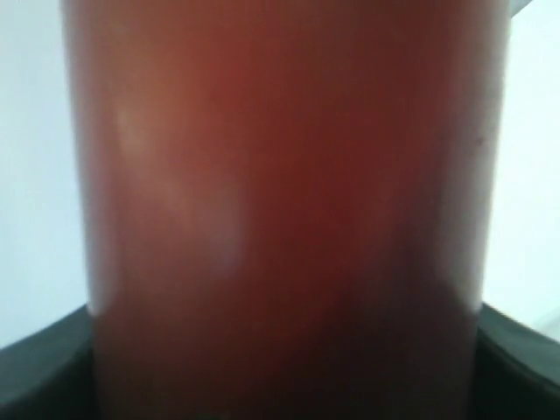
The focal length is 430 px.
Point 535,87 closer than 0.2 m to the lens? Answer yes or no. no
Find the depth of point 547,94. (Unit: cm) about 46.3 cm
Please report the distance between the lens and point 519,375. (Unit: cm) about 7.1 cm
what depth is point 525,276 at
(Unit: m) about 0.364 m
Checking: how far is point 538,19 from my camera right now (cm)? about 52.1 cm
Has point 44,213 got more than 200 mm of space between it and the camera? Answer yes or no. yes
